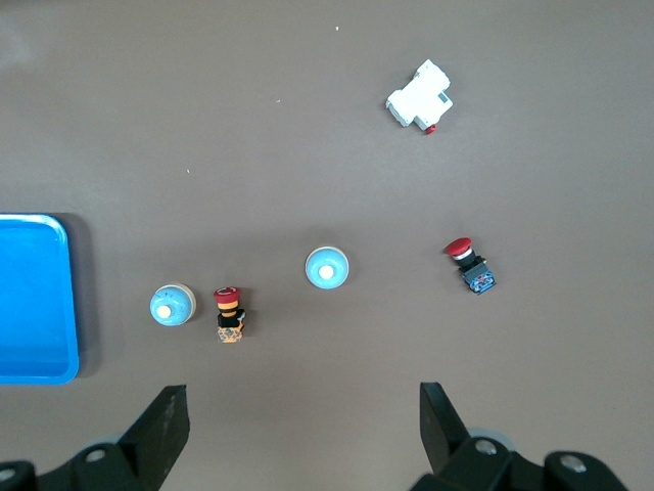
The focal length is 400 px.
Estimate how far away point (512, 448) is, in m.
0.624
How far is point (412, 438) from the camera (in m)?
0.628
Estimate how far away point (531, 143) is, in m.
0.556
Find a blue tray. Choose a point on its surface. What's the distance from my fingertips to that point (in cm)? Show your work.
Where the fingertips would meet: pixel (303, 391), depth ≈ 16.4 cm
Blue tray: pixel (37, 319), depth ≈ 62.2 cm
Ahead = object depth − fingertip depth = 62.2 − 16.4 = 45.8 cm
Right of the fingertips ≈ -45.3 cm
Down from the fingertips ≈ 5.5 cm
Total distance = √(ahead² + right² + down²) = √(45.8² + (-45.3)² + 5.5²) = 64.7 cm
